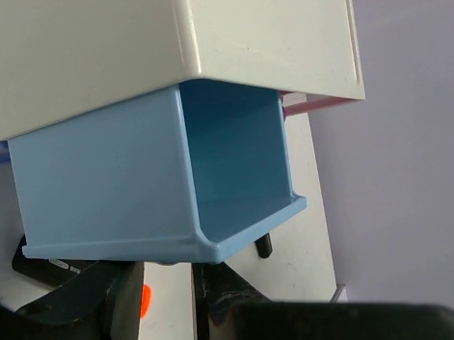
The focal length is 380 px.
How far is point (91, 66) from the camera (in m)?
0.10
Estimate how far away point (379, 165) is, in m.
0.72
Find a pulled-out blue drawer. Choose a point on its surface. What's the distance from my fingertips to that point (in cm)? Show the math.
Where the fingertips would meet: at (167, 240), depth ≈ 14.9 cm
Pulled-out blue drawer: at (159, 185), depth ≈ 9.4 cm
Forward = object depth - fingertip depth = 9.4 - 14.9 = -5.5 cm
Right of the fingertips ≈ 0.0 cm
Down from the fingertips ≈ -2.0 cm
Total distance = sqrt(forward^2 + right^2 + down^2) = sqrt((-5.5)^2 + 0.0^2 + (-2.0)^2) = 5.9 cm
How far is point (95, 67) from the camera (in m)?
0.10
